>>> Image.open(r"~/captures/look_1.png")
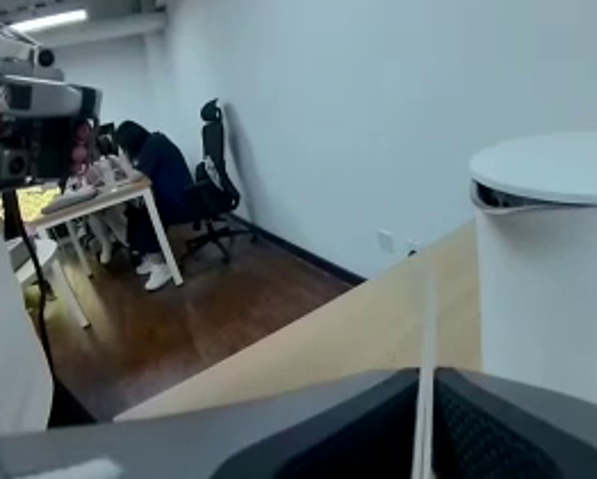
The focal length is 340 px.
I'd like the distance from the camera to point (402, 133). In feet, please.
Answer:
3.7 ft
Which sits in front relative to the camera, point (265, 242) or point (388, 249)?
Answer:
point (388, 249)
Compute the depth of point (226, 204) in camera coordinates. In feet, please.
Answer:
9.8 ft
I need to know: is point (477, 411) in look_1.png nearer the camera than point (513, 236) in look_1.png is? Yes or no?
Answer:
yes
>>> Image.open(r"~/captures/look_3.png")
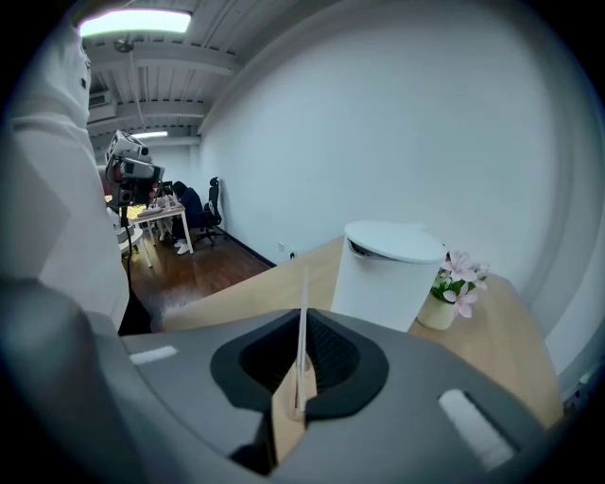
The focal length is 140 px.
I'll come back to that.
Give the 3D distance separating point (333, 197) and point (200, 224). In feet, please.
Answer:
8.1 ft
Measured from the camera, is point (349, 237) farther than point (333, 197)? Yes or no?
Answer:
no
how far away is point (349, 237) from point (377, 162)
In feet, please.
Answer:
2.4 ft
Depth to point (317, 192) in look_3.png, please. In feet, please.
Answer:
3.3 ft
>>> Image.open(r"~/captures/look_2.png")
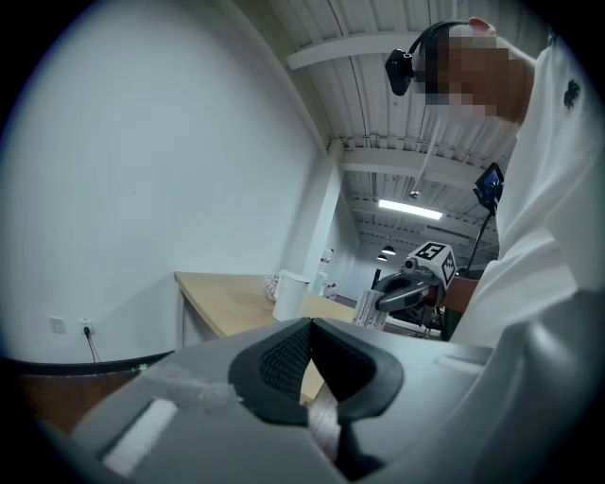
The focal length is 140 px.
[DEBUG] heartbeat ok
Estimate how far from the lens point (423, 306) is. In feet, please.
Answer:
0.7 ft
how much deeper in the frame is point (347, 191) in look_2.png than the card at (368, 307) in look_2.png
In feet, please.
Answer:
9.9 ft
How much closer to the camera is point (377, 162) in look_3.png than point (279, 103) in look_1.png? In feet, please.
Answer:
4.1 ft
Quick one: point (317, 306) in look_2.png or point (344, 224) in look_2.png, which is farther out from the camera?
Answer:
point (344, 224) in look_2.png
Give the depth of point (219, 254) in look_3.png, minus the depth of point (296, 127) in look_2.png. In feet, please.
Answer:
2.6 ft
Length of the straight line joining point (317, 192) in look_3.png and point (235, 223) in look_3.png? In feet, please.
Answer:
5.9 ft
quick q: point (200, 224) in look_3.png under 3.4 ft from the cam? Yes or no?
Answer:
no
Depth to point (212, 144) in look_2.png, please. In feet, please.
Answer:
2.4 ft
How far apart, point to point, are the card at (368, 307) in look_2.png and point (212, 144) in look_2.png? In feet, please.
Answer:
3.7 ft
